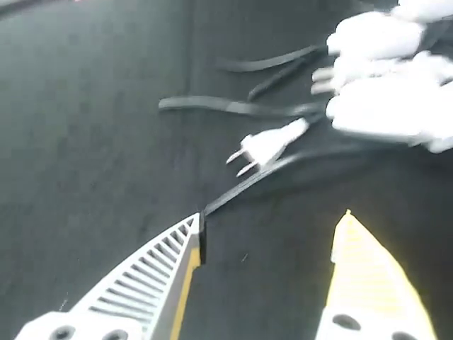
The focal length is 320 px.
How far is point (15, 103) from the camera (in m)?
0.29
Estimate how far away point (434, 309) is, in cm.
14.5
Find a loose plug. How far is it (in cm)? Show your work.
Position in the image: (265, 145)
Edges: (261, 132), (278, 158)
Apparent size = √((278 - 261)² + (158 - 132)²) = 31 px
True size ≈ 2.0 cm
Distance from the camera = focal length × true size / apparent size = 320 × 2.0 / 31 = 20.6 cm
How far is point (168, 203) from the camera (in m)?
0.20
